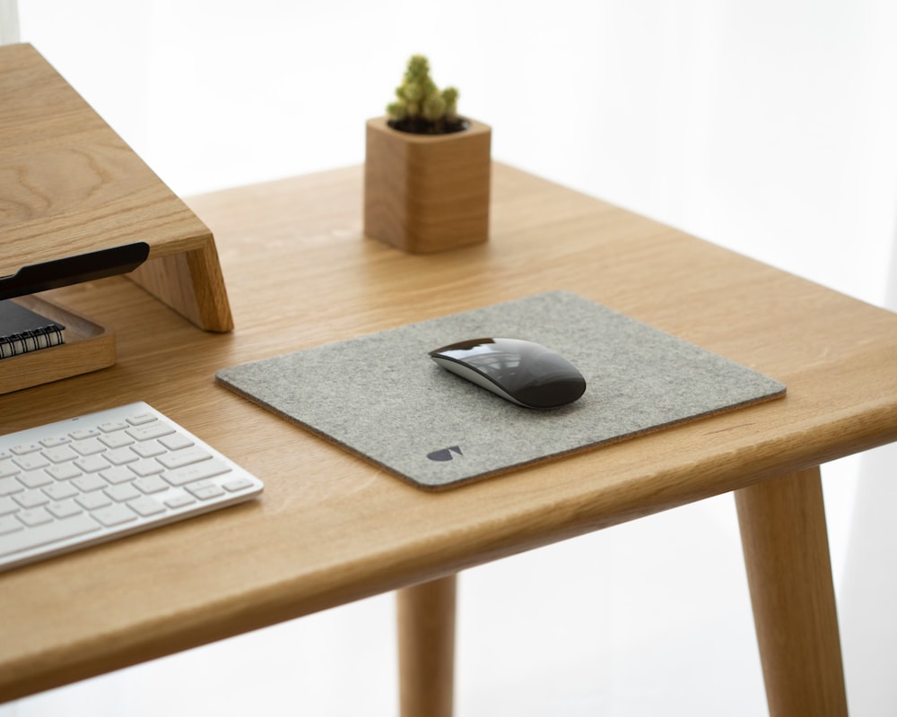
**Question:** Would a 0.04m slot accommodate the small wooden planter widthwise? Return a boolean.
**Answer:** False

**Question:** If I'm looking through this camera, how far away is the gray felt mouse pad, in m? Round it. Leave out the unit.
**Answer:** 1.1

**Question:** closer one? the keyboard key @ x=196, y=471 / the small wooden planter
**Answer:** keyboard key

